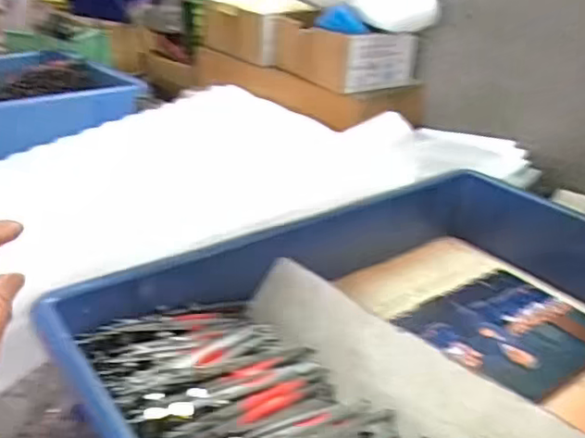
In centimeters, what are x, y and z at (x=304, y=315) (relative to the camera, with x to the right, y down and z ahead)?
(0.8, 7.0, 43.2)

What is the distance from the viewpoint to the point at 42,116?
2.335 feet

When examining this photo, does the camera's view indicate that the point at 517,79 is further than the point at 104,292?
Yes

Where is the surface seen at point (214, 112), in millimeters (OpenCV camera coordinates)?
(-99, -135, 748)

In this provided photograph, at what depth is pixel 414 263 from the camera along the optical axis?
1.803 feet

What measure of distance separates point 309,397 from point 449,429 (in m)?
0.085

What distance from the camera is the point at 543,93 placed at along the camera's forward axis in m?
0.686

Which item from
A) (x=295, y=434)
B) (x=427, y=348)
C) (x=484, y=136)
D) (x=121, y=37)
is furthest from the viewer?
(x=121, y=37)

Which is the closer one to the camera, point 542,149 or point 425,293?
point 425,293

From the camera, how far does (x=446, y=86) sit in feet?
2.483

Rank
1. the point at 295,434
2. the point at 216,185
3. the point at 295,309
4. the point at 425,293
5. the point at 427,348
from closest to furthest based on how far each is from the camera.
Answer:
1. the point at 295,434
2. the point at 427,348
3. the point at 295,309
4. the point at 425,293
5. the point at 216,185

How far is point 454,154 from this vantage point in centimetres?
57.5

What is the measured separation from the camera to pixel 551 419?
0.324 metres

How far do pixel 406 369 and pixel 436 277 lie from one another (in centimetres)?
17.4

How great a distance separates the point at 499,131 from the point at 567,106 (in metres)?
0.087

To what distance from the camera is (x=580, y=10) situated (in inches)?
24.76

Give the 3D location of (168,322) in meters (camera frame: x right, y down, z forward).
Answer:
(-0.083, 0.069, 0.395)

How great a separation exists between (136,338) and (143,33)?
0.827 meters

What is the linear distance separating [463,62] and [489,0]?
78 mm

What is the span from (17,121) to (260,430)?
539 mm

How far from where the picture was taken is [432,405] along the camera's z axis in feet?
1.176

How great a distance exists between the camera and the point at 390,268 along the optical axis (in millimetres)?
540

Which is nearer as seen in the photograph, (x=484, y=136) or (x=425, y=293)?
(x=425, y=293)
